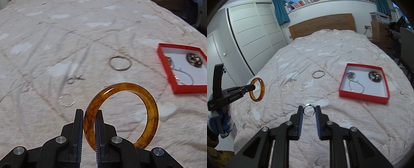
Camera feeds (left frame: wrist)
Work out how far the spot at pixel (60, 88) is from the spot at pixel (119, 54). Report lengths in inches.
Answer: 8.8 inches.
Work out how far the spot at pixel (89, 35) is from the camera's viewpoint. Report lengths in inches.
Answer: 21.0 inches.
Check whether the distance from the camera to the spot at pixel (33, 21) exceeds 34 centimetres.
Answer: Yes.
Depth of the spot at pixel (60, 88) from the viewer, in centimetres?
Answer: 34.8 centimetres.
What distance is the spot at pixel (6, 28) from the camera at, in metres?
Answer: 0.637 metres.
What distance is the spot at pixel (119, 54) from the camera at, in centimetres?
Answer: 44.9 centimetres.
